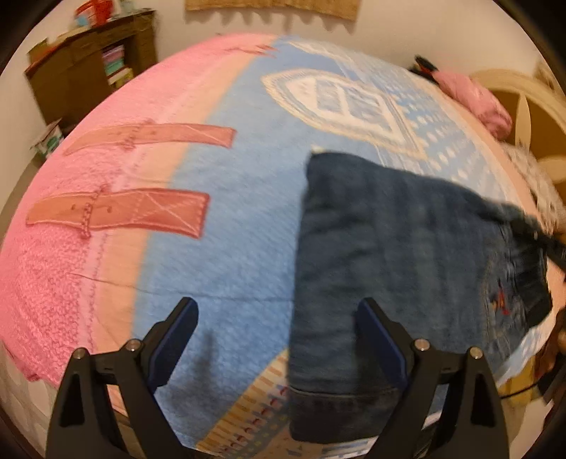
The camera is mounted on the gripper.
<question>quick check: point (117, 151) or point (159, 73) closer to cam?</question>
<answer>Point (117, 151)</answer>
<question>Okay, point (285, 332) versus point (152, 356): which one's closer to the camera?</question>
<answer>Point (152, 356)</answer>
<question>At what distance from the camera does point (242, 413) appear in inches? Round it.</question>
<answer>Roughly 5 in</answer>
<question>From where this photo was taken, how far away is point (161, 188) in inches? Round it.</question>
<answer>Roughly 7 in</answer>
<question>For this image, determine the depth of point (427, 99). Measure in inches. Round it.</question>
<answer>Roughly 23 in</answer>
